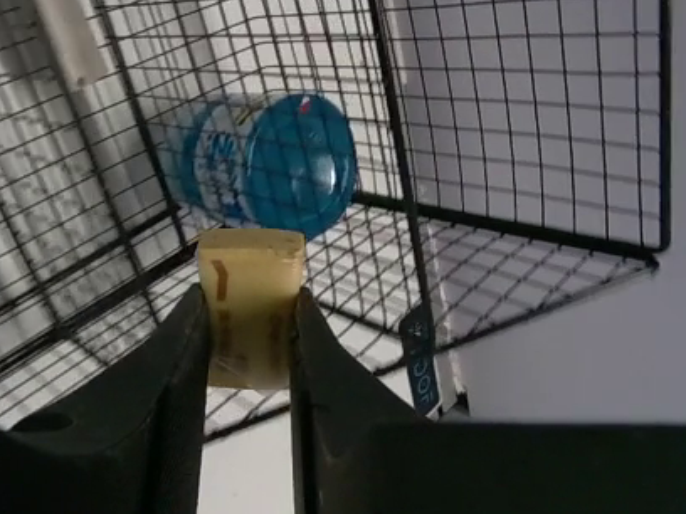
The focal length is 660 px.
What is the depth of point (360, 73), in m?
0.448
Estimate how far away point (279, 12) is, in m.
0.394
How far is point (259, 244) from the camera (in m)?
0.133
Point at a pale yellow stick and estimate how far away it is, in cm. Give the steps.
Pixel: (249, 262)
Endpoints: (251, 229), (251, 388)
Apparent size = 388 − 229 = 159 px
Physical size ≈ 3.3 cm
Distance from the camera = focal length × physical size / apparent size = 660 × 3.3 / 159 = 13.7 cm
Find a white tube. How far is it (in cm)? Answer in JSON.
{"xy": [63, 17], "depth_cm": 26.8}
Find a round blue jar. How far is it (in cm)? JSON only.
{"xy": [266, 163], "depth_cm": 27.2}
